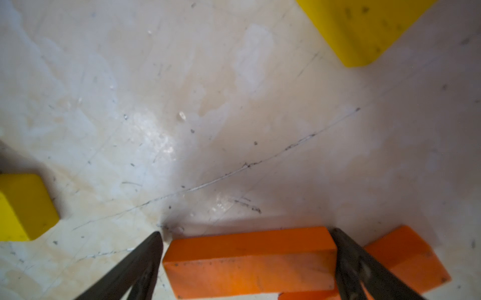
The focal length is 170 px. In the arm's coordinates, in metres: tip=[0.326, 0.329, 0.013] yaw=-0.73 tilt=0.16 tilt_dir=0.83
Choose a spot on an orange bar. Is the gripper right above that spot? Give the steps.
Orange bar: pixel (249, 262)
Where the gripper would land: (241, 244)
Offset right in the image ≈ 0.004 m
Offset up in the image ≈ 0.001 m
Image right, in the arm's axes = (cos(yaw), sin(yaw)) = (cos(-0.73), sin(-0.73)) = (0.745, -0.667)
Image up, in the arm's axes = (-sin(yaw), cos(yaw)) = (0.667, 0.745)
Move = offset right × image right + offset up × image up = 0.004 × (0.745, -0.667) + 0.001 × (0.667, 0.745) = (0.004, -0.002) m
Goal = tip + move = (0.326, 0.329) + (0.004, -0.002) = (0.330, 0.327) m
Length of the move = √(0.004² + (-0.002)²) = 0.004 m
Lined up (within 0.02 m)? 0.004 < 0.02, so yes
